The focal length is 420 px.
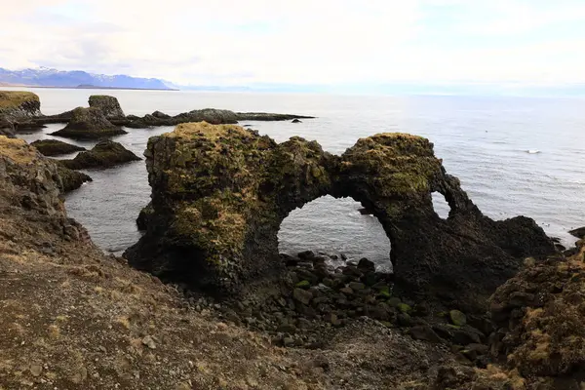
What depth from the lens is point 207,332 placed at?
18531mm

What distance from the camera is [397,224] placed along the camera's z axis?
35.9 metres

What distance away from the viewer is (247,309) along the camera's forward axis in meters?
28.6

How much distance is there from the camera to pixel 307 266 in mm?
37375

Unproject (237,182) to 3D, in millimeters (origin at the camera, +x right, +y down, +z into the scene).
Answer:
(-4304, -952, 33094)

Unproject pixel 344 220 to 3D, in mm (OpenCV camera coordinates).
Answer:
(6266, 3104, 50875)

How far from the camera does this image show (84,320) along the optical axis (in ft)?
50.5

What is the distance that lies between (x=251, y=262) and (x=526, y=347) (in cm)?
1957

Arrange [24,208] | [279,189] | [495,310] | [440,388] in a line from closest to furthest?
[440,388] → [495,310] → [24,208] → [279,189]

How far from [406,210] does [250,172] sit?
13535 millimetres

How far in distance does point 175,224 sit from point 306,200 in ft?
37.4

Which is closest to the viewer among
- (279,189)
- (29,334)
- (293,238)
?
(29,334)

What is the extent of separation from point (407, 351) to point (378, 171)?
16.8m

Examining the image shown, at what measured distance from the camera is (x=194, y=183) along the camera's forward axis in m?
31.8

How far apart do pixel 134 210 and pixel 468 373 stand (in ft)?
143

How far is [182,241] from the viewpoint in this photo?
30531 millimetres

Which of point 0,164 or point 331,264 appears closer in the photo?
point 0,164

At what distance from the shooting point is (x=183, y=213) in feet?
102

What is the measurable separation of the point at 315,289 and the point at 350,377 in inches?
506

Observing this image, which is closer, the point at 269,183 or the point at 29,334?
the point at 29,334

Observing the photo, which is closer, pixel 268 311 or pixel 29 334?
pixel 29 334

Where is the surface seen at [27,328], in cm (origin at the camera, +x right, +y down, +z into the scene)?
(-866, 435, 1385)

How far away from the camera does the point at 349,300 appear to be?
31.4 m
